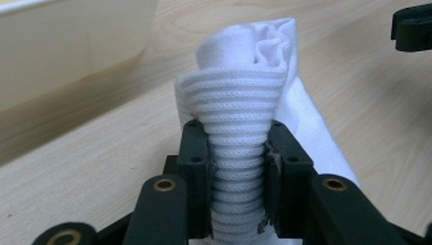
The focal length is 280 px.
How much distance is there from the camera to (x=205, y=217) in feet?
0.255

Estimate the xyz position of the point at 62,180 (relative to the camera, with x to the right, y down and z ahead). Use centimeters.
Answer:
(-8.4, 3.1, 14.8)

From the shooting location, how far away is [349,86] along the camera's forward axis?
0.262 metres

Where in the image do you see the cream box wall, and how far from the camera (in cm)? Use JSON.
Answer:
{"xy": [48, 50], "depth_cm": 13.4}

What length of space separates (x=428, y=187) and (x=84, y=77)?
0.284 meters

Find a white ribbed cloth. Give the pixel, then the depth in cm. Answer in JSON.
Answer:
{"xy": [240, 120], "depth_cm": 8.5}

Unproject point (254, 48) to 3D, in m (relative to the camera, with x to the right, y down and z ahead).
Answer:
(0.012, -0.023, 0.086)

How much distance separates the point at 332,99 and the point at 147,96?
160 millimetres

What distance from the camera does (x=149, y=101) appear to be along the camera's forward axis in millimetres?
187

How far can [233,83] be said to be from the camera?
0.080 m

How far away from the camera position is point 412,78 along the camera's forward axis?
11.78 inches

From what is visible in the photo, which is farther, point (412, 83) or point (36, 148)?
point (412, 83)

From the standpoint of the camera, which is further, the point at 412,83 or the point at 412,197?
the point at 412,83

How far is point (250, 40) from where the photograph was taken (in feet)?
0.281

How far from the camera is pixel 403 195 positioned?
22.3 centimetres

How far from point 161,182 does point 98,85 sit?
0.134 m

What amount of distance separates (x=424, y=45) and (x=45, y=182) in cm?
27.6

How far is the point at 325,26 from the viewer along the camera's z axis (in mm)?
294
